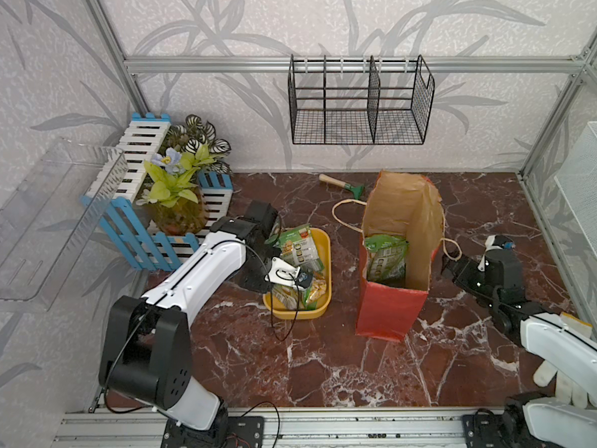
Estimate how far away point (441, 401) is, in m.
0.798
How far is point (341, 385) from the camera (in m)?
0.818
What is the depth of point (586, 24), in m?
0.907
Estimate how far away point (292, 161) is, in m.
1.253
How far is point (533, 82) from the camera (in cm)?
103.3
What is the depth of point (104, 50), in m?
0.906
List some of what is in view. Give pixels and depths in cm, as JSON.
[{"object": "potted artificial plant", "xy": [175, 192], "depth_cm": 85.1}]
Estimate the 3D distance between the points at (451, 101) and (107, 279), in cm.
104.1
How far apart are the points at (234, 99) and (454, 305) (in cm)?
82.3
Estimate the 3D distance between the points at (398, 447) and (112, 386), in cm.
55.8
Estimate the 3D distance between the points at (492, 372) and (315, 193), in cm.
68.4
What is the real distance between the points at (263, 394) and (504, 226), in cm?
80.4
